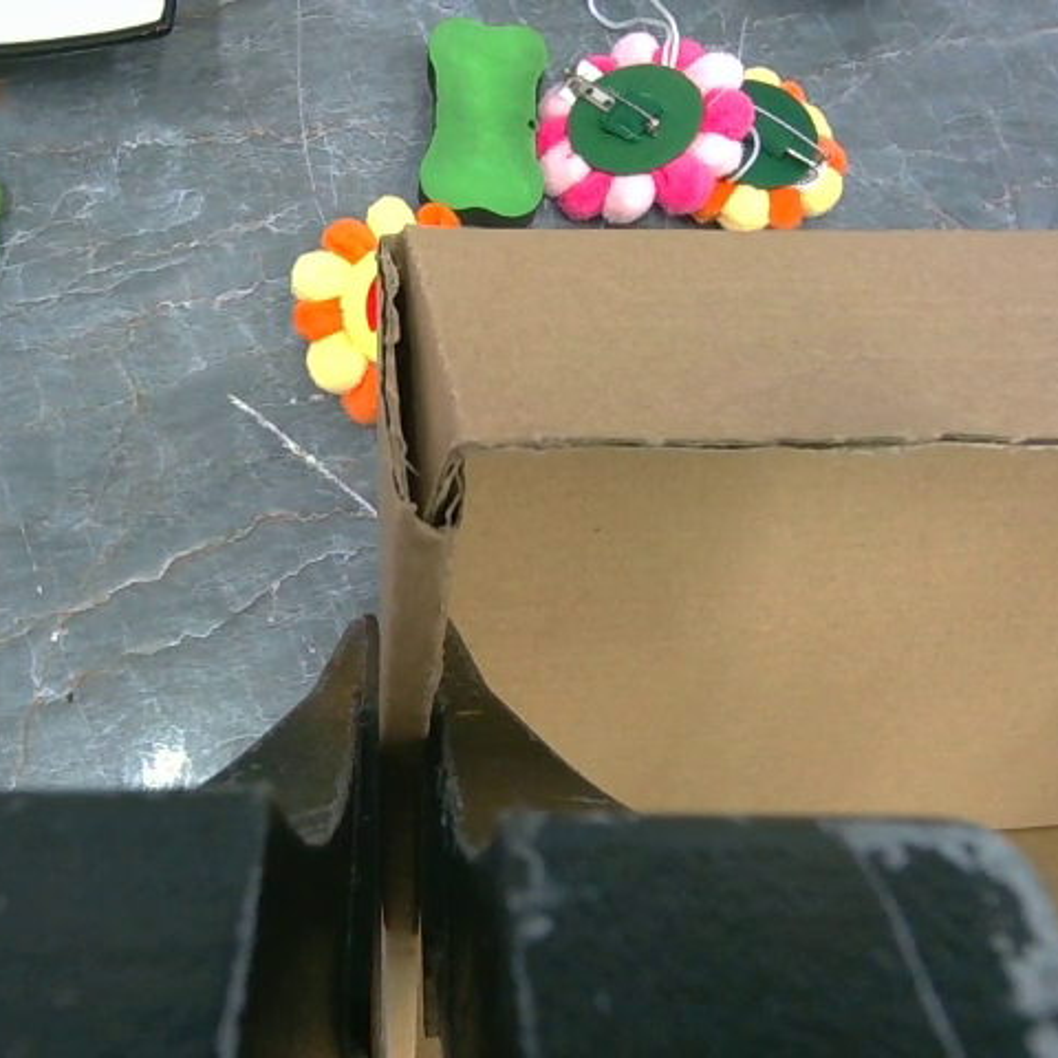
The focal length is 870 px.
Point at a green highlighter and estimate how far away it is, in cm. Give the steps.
Pixel: (479, 170)
Edges: (432, 119), (533, 126)
Span in pixels = √((533 - 432)² + (126 - 119)²) = 101 px
Actual span ≈ 3.3 cm
Distance from the camera = focal length × actual span / span in pixels = 870 × 3.3 / 101 = 28.4 cm
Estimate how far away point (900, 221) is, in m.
0.302
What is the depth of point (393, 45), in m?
0.302
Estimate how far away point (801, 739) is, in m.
0.202
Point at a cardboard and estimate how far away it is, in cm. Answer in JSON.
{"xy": [748, 505], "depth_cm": 15.6}
